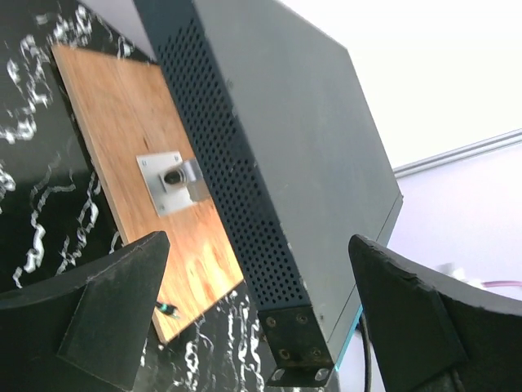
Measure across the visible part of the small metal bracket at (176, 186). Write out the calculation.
True size ≈ 9.9 cm
Opposite edges: (164, 153), (184, 207)
Size in the image = √((184 - 164)² + (207 - 153)²) = 58 px
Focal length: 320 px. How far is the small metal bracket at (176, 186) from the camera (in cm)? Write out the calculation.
Distance from the camera = focal length · true size / size in the image = 320 · 9.9 / 58 = 54.6 cm
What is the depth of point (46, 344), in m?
0.066
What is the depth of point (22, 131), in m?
0.375
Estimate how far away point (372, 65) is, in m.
0.966
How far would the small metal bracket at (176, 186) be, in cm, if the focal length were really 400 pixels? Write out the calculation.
Distance from the camera = focal length · true size / size in the image = 400 · 9.9 / 58 = 68.3 cm
